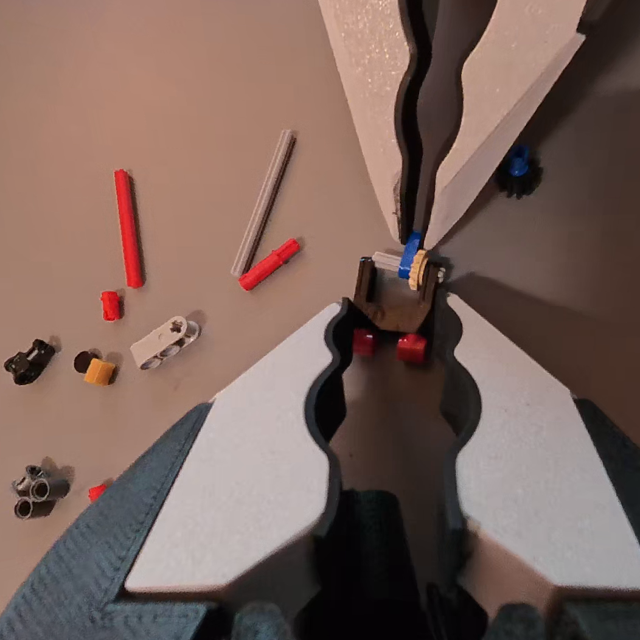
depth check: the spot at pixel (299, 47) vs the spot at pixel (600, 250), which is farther spot at pixel (299, 47)
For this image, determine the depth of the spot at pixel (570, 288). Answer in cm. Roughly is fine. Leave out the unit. 14
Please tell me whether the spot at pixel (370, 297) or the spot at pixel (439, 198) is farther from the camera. spot at pixel (370, 297)
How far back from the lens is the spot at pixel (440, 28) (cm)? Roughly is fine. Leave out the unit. 18
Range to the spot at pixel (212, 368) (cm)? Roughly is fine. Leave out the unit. 17
